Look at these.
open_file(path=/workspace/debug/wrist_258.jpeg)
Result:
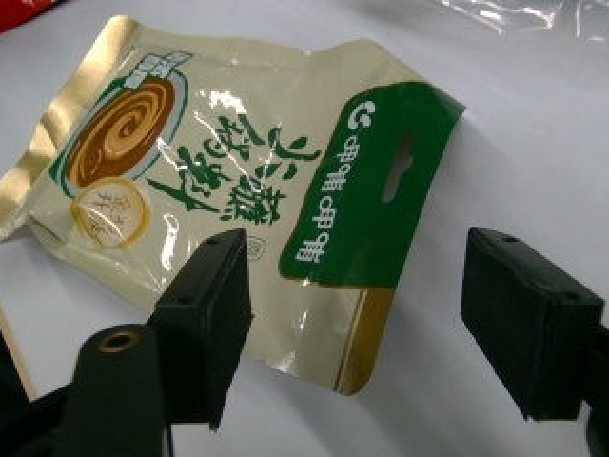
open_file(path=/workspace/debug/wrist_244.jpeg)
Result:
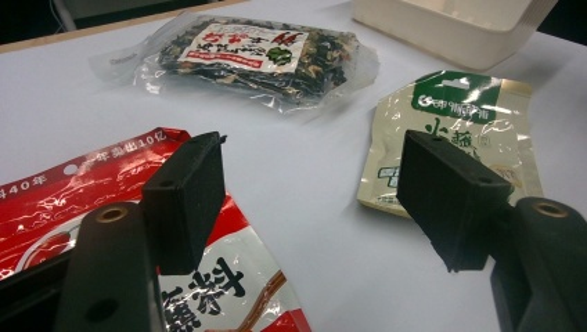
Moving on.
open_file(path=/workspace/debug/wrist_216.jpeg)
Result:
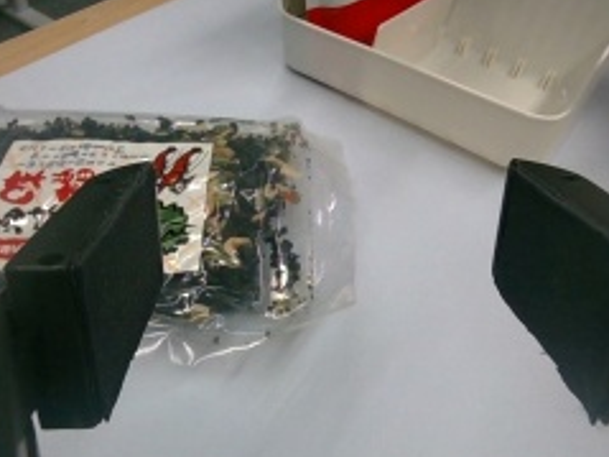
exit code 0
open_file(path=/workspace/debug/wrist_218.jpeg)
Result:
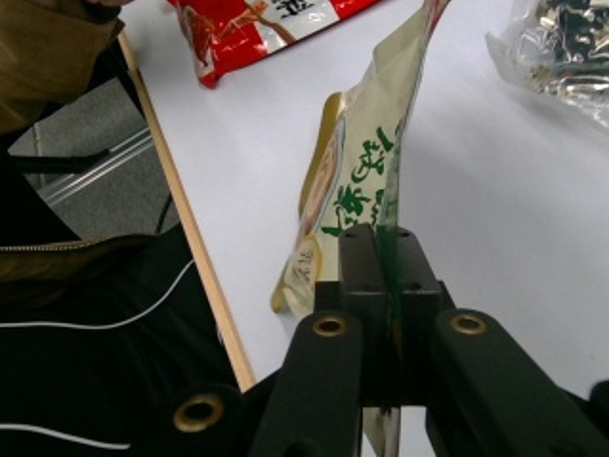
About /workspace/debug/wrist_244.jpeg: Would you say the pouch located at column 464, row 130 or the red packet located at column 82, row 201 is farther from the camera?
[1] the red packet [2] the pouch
[2] the pouch
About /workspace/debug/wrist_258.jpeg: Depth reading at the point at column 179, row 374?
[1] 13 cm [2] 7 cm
[2] 7 cm
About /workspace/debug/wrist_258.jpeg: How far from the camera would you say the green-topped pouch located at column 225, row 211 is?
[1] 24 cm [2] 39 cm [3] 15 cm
[3] 15 cm
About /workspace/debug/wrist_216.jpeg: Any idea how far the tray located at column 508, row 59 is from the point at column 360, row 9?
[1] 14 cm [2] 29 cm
[1] 14 cm
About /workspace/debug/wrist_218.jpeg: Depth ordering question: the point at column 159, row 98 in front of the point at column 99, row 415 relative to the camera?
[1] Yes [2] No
[2] No
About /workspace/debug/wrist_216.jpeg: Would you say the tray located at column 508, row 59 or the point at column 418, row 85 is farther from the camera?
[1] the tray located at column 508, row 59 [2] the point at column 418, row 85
[1] the tray located at column 508, row 59
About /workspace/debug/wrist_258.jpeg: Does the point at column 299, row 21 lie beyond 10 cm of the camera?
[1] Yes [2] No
[1] Yes
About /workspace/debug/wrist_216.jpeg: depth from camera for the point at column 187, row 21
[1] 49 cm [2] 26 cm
[1] 49 cm
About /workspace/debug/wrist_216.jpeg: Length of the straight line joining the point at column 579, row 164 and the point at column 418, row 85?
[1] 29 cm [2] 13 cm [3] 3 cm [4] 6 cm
[2] 13 cm
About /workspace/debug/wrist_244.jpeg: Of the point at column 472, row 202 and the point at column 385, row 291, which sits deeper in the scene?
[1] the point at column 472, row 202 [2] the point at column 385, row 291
[2] the point at column 385, row 291
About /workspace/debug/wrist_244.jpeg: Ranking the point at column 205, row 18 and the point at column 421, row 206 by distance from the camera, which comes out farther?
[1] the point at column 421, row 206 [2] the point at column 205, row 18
[2] the point at column 205, row 18
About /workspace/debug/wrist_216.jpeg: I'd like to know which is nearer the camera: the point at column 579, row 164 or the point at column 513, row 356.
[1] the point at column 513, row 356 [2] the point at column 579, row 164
[1] the point at column 513, row 356
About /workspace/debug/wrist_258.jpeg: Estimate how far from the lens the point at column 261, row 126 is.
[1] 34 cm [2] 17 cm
[2] 17 cm
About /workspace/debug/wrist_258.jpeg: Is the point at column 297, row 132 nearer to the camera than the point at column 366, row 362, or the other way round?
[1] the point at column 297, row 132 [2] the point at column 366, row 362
[2] the point at column 366, row 362
